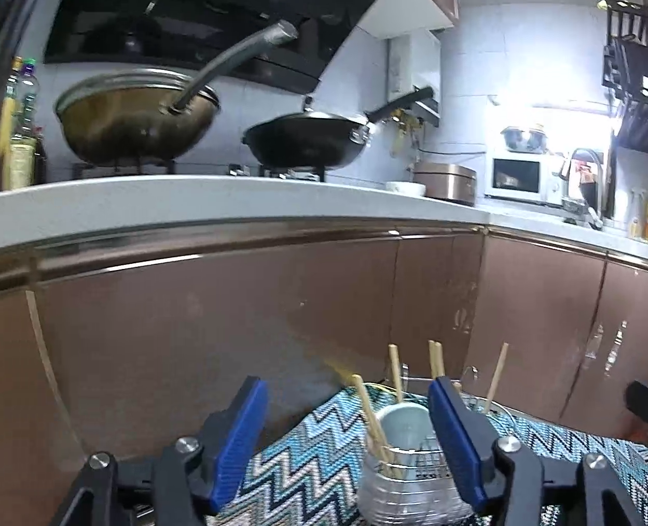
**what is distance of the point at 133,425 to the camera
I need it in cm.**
27.1 centimeters

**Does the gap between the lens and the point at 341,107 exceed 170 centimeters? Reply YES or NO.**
NO

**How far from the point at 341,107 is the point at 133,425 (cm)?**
128.5 centimeters

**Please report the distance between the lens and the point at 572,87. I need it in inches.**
42.4 inches

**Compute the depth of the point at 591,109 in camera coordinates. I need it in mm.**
1034 millimeters

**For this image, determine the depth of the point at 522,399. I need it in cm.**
94.8 centimeters

